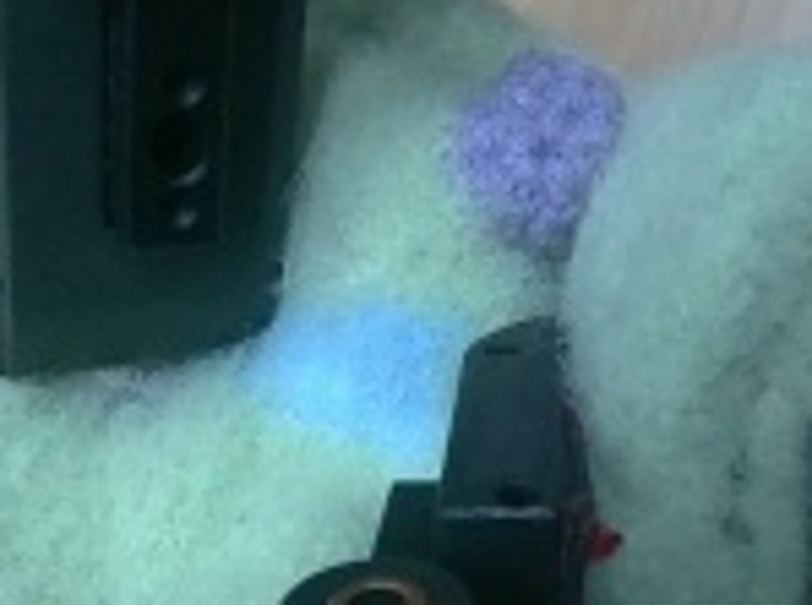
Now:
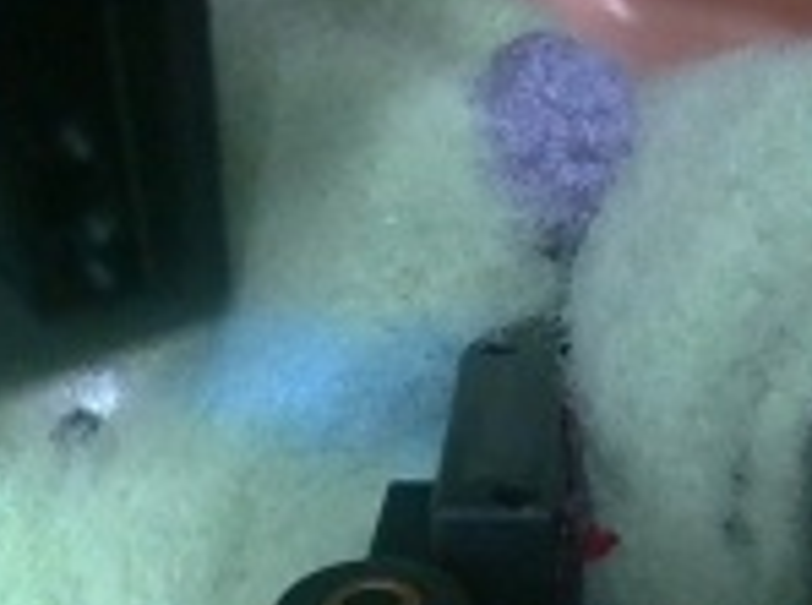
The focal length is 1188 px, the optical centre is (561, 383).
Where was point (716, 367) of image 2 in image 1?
moved
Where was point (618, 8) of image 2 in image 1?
hidden
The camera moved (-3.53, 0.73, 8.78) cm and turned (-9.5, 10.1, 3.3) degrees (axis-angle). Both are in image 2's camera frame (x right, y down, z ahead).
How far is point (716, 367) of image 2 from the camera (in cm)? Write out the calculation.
Match in image 1: it moved, so can't triangulate
Estimated depth ≈ 8.6 cm
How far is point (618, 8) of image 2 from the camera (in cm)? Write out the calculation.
Match in image 1: hidden, so can't triangulate
Estimated depth ≈ 16.8 cm
